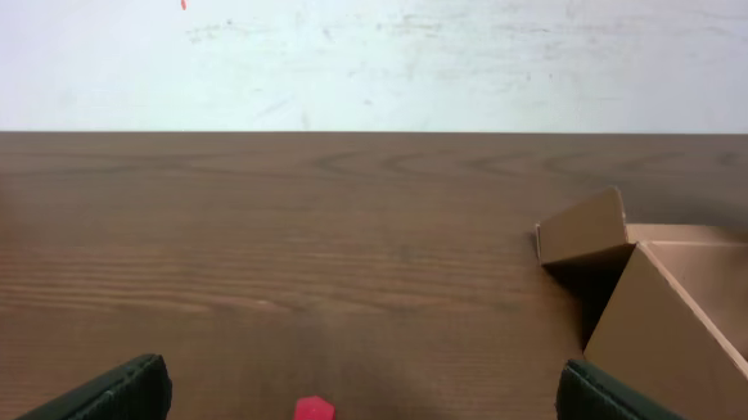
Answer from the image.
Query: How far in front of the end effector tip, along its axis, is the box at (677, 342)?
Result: 3.5 inches
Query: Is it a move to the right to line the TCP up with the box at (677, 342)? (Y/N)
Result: Y
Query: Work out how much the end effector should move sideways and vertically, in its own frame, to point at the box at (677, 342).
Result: right: 6.2 inches and down: 2.7 inches
